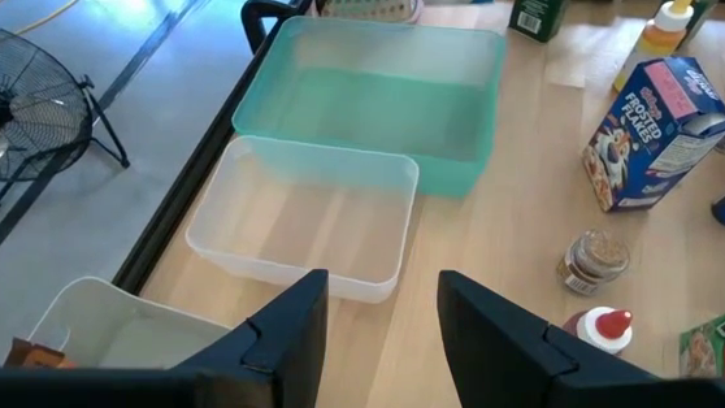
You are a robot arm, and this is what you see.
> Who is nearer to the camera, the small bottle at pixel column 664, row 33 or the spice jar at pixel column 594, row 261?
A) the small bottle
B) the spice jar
B)
